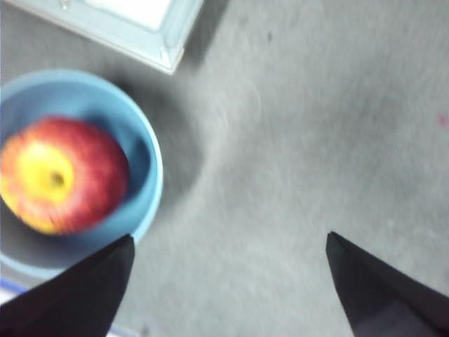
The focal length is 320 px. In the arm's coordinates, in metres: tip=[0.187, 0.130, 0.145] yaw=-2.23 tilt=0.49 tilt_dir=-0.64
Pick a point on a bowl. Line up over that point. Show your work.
Bowl: at (144, 147)
Where the gripper would land: (231, 224)
Gap right in the image ≈ -0.063 m
Gap up in the image ≈ 0.055 m
Image right, in the arm's axes = (cos(yaw), sin(yaw)) = (cos(-2.23), sin(-2.23)) = (-0.612, -0.790)
Image up, in the arm's axes = (-sin(yaw), cos(yaw)) = (0.790, -0.612)
Move = gap right × image right + gap up × image up = -0.063 × (-0.612, -0.790) + 0.055 × (0.790, -0.612) = (0.082, 0.016) m
New position = tip + move = (0.187, 0.130) + (0.082, 0.016) = (0.269, 0.146) m
Length of the move = √(0.082² + 0.016²) = 0.084 m
Lined up to begin with (within 0.02 m)? 0.084 ≥ 0.02, so no
